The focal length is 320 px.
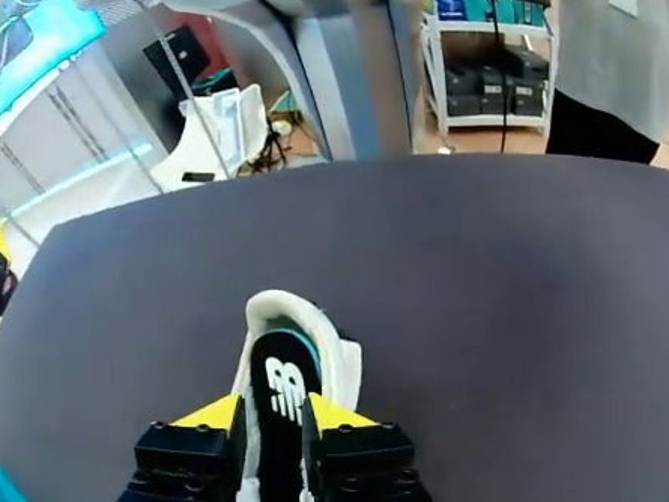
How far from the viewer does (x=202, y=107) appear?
1.372 meters

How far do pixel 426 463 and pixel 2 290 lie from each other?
248.3cm

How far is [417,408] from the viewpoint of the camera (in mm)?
255

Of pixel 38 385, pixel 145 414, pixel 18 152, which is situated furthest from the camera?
pixel 18 152

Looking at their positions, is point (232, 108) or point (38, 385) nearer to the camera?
point (38, 385)

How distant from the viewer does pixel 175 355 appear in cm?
33.4

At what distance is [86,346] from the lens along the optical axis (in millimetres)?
365

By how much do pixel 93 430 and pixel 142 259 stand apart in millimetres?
293

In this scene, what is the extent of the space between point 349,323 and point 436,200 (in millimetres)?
208

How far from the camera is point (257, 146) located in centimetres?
130.0

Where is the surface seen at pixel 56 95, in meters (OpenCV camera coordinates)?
(-2.840, -1.802, 2.121)

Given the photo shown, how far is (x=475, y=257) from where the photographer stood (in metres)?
0.343

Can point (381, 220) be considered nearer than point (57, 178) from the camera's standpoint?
Yes

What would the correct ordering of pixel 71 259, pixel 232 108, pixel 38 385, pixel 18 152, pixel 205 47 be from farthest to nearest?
pixel 18 152
pixel 205 47
pixel 232 108
pixel 71 259
pixel 38 385

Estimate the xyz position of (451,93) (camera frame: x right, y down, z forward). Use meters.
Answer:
(0.711, -0.900, 1.598)

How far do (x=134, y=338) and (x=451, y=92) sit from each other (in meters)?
1.878

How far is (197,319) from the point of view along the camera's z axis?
0.362 m

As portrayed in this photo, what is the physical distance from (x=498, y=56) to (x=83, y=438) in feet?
8.211

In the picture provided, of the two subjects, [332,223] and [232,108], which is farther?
[232,108]

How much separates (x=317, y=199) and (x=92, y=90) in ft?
10.912

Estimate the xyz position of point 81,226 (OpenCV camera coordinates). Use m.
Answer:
(-0.620, -0.075, 0.608)

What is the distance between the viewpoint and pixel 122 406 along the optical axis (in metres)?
0.294

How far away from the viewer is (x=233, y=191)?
20.42 inches
